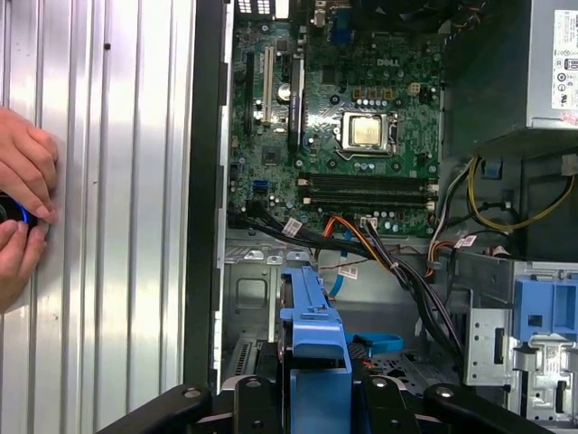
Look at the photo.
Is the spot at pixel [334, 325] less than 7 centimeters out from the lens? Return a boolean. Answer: False
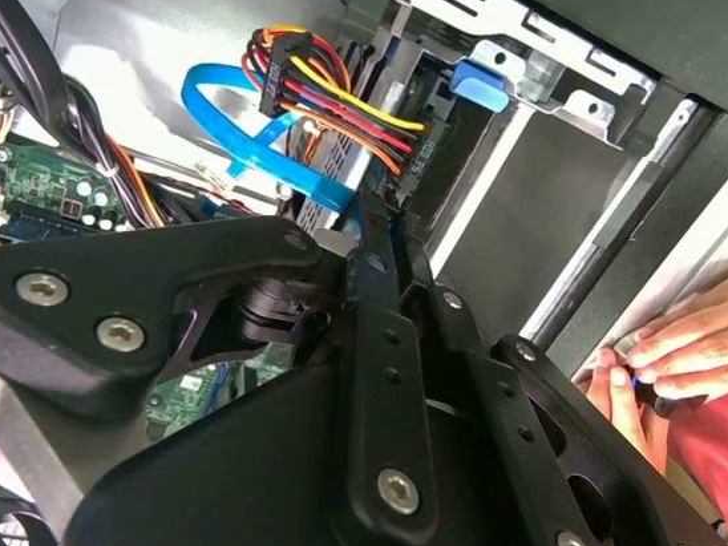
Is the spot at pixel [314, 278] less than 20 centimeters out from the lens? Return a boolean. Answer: True
